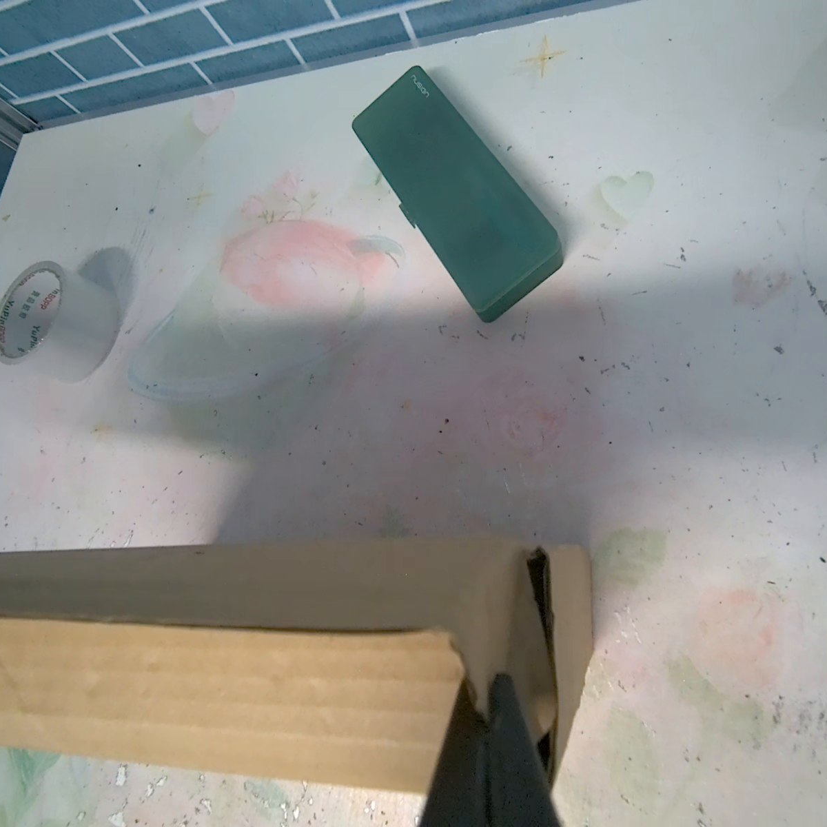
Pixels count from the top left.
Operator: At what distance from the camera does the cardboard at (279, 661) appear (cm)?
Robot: 9 cm
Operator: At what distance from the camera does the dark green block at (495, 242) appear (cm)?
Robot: 30 cm
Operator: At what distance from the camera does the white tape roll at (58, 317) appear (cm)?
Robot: 39 cm
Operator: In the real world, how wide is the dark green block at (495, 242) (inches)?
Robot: 3 in
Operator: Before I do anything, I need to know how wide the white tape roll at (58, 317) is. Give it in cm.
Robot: 11 cm
